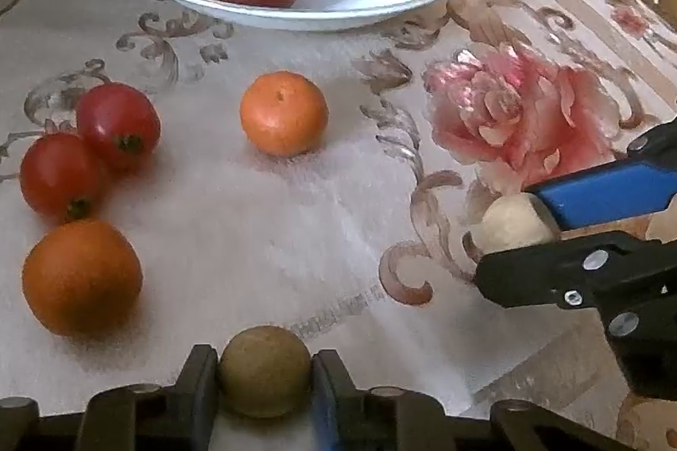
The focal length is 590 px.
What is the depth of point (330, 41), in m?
0.242
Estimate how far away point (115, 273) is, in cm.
15.1
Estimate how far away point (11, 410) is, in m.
0.088
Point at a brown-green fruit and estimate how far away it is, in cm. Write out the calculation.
Pixel: (264, 370)
Edge pixels: (264, 325), (264, 423)
Size in pixels = 423 - 325 = 98 px
Real size: about 2.5 cm
Distance from the camera = focal length * real size / size in pixels = 590 * 2.5 / 98 = 15.1 cm
